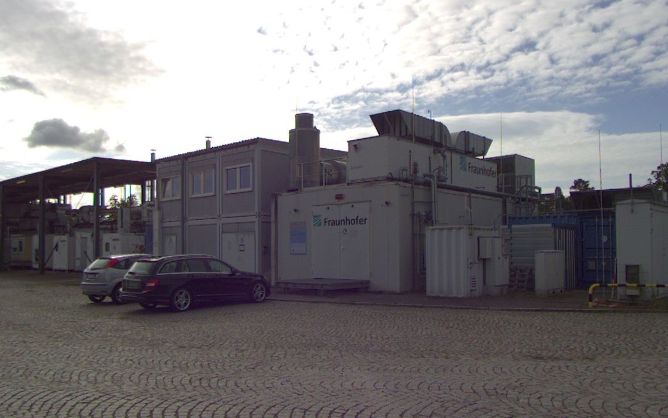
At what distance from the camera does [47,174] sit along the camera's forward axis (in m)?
37.6

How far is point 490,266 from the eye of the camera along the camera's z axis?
1736 cm

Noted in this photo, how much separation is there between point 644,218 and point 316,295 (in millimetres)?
8992

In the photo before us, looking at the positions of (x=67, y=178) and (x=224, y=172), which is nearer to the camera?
(x=224, y=172)

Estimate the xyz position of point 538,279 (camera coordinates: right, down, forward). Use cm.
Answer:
(598, 202, 1700)

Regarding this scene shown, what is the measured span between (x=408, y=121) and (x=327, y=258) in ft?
18.0

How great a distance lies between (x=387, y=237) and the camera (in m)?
18.3

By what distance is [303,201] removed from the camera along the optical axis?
20.7 meters

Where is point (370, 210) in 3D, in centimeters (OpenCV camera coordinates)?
(117, 6, 1884)

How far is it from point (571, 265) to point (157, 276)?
1442 centimetres

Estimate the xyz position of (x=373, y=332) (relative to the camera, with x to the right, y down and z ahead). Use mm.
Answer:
(740, 2292, 10823)

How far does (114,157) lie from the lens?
3438cm

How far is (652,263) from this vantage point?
16108mm

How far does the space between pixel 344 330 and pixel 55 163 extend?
102 ft

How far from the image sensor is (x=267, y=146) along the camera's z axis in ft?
75.2

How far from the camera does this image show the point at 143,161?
3485 cm

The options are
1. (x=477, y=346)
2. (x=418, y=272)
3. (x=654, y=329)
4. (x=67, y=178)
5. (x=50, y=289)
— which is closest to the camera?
(x=477, y=346)

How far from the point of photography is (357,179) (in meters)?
19.3

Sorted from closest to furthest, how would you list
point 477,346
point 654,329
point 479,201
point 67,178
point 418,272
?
1. point 477,346
2. point 654,329
3. point 418,272
4. point 479,201
5. point 67,178

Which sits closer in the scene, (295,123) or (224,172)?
(295,123)

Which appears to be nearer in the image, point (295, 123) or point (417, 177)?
point (417, 177)

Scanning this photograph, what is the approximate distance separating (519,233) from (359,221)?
5430mm

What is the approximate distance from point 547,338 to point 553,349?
3.08ft
